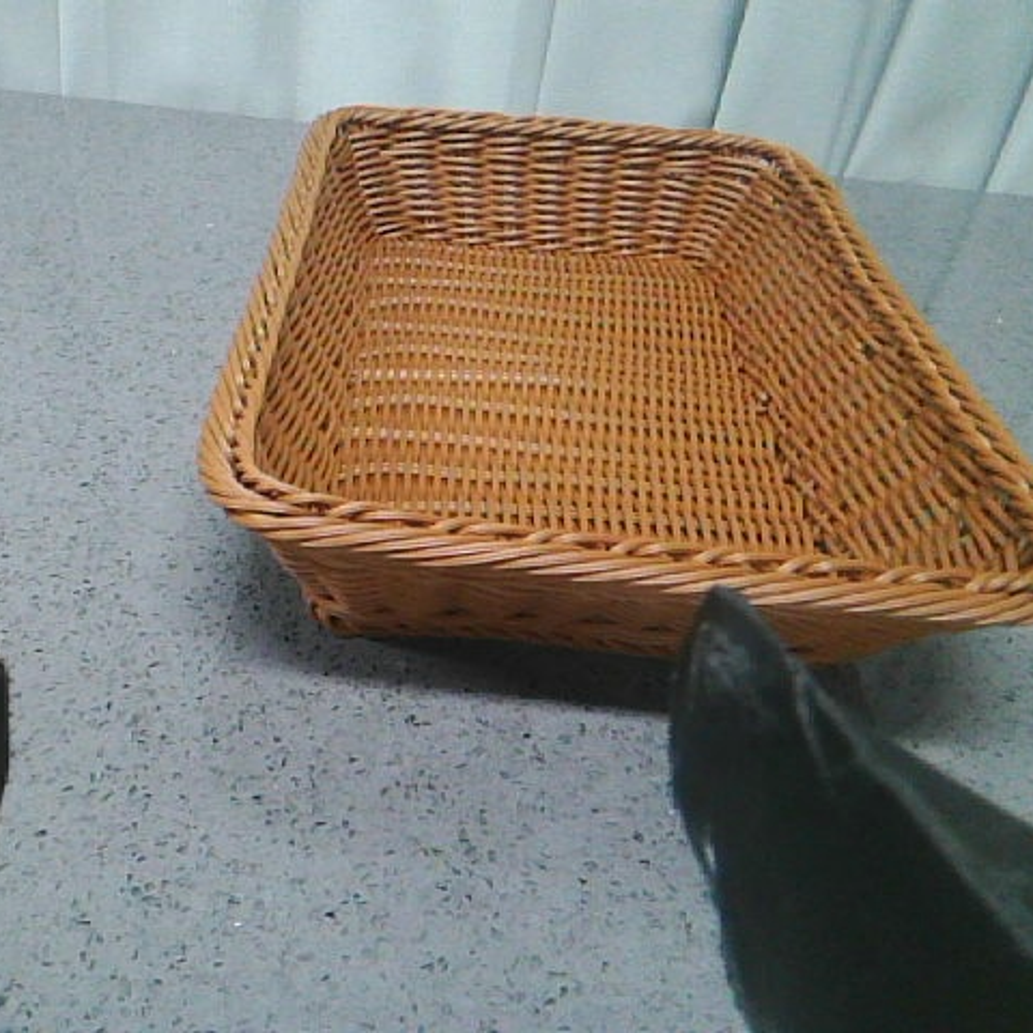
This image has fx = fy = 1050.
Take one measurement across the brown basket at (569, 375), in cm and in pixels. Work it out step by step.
True span ≈ 24.5 cm
Opposite edges: (228, 359), (990, 412)
Apparent span = sqrt((990 - 228)^2 + (412 - 359)^2) = 764 px
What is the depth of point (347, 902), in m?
0.257
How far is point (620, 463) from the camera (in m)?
0.400
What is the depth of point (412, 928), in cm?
25.3
